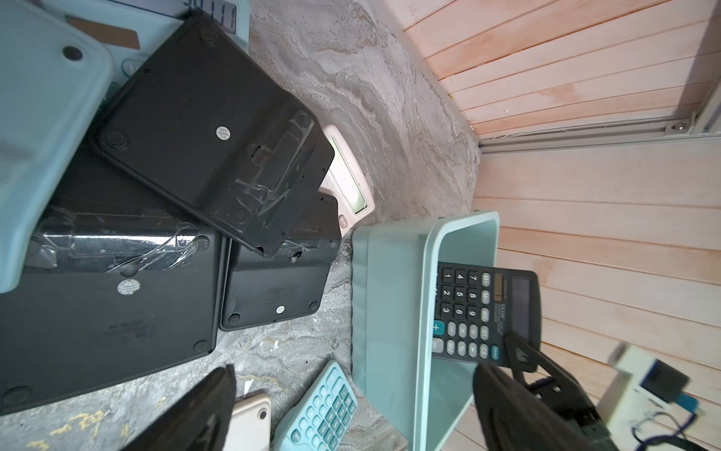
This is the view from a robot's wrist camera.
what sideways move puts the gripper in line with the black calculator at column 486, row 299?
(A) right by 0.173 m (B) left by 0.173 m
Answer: A
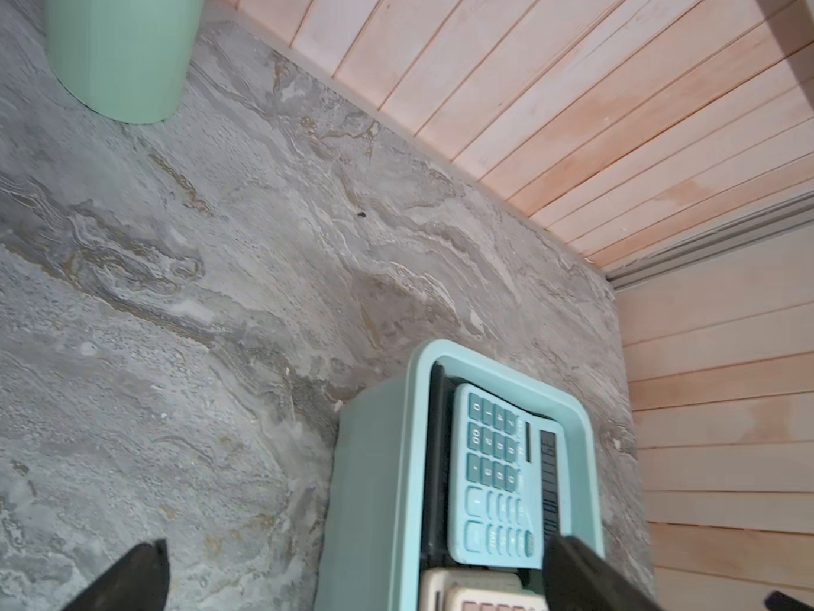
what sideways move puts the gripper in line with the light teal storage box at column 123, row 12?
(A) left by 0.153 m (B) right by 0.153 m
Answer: A
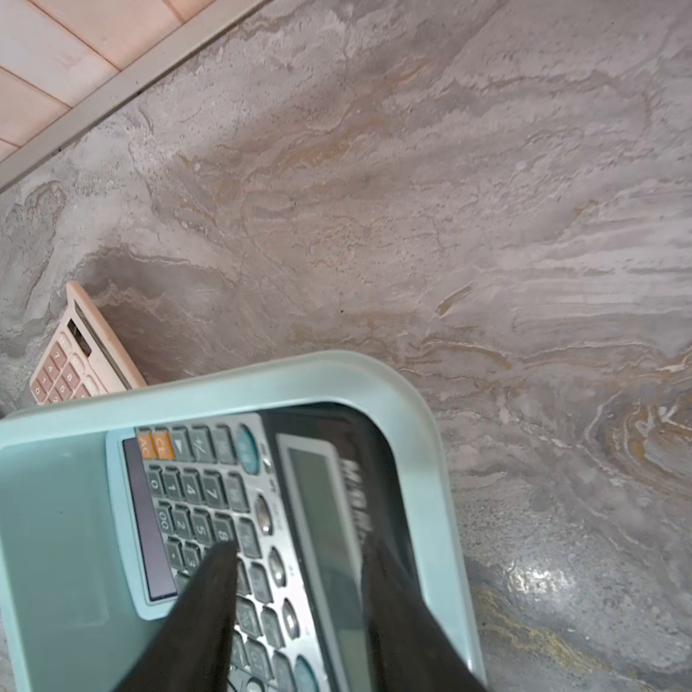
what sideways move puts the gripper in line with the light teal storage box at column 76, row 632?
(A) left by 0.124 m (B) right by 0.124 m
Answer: A
